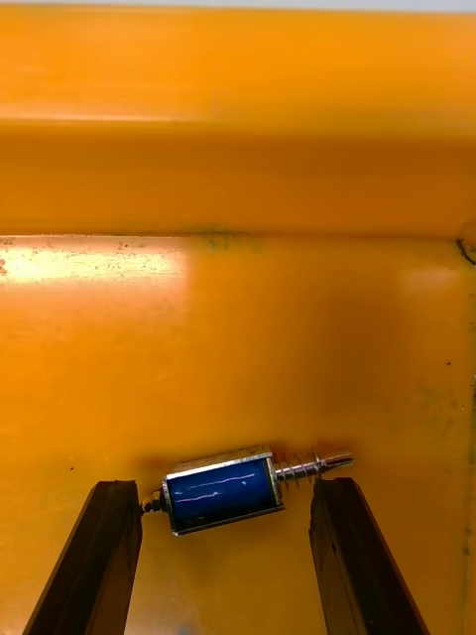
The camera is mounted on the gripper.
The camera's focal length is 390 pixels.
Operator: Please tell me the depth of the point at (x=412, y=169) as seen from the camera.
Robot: About 6.1 cm from the camera.
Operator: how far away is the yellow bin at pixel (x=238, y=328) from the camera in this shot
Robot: Roughly 11.6 cm.
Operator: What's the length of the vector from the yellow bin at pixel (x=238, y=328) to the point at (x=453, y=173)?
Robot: Approximately 6.9 cm.
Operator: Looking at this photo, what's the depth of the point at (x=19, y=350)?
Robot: The depth is 11.5 cm.
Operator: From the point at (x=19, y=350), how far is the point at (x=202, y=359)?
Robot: Estimated: 5.5 cm.
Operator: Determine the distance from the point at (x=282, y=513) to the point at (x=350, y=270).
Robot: Somewhere around 7.6 cm.
